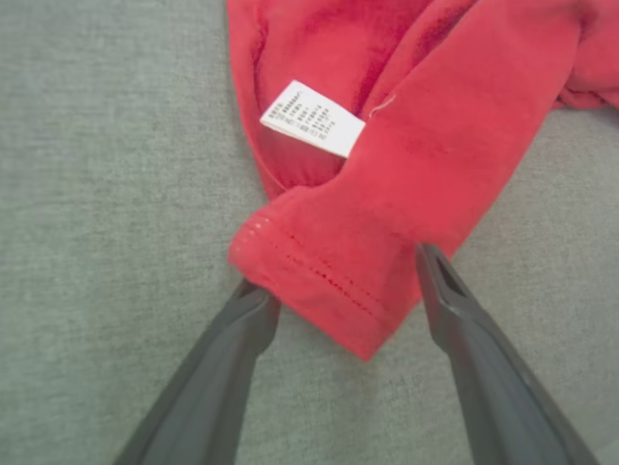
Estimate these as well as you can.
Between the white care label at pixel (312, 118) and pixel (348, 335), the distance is 0.08 m.
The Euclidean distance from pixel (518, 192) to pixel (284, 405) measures 0.15 m.
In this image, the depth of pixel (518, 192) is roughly 0.16 m.
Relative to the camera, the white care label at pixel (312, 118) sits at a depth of 0.13 m.
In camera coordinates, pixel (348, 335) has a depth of 0.11 m.
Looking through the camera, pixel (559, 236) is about 0.16 m away.
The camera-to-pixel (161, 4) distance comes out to 0.15 m.
